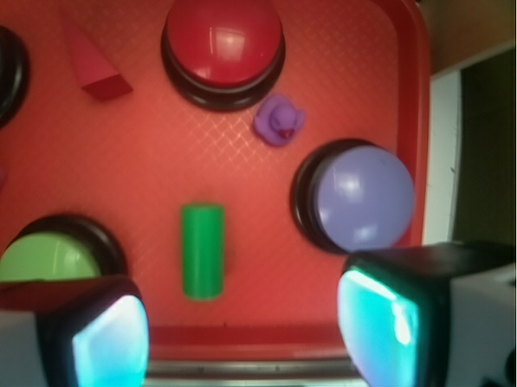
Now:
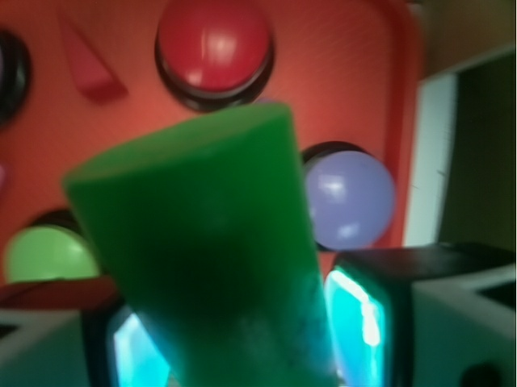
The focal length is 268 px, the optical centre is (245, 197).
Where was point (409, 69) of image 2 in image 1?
[420, 65]
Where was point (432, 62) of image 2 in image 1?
[442, 58]
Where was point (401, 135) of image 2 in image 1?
[414, 132]
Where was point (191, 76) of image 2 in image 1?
[199, 72]
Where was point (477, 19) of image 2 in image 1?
[486, 13]
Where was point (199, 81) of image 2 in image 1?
[208, 76]
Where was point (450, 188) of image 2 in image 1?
[463, 185]
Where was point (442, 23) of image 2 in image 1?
[450, 19]
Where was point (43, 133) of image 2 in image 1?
[41, 135]
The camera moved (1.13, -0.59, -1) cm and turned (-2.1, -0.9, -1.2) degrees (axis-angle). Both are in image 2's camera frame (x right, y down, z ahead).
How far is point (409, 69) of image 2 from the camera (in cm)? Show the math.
In image 1: (420, 65)
Lens distortion: too large to triangulate
Estimated depth ≈ 19.0 cm
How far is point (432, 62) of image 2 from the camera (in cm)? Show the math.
In image 1: (442, 58)
Lens distortion: too large to triangulate
Estimated depth ≈ 18.9 cm
